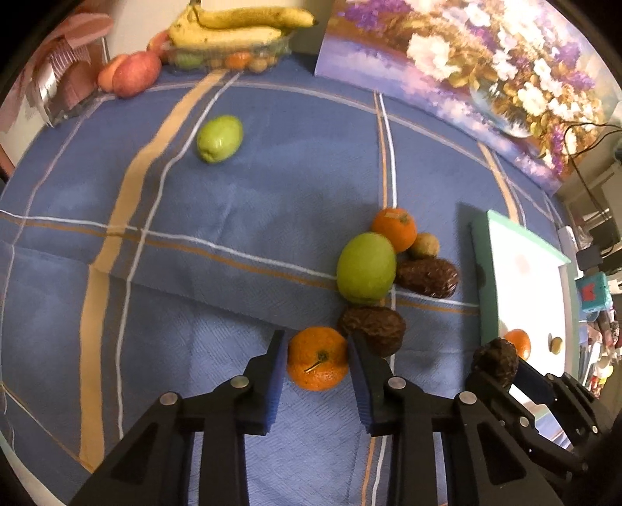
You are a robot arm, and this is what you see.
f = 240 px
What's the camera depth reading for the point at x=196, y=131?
18.2 cm

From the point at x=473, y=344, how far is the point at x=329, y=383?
15.4 cm

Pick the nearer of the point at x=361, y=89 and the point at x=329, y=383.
the point at x=329, y=383

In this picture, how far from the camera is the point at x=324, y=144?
20.4 cm

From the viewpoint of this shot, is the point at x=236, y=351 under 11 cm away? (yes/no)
no

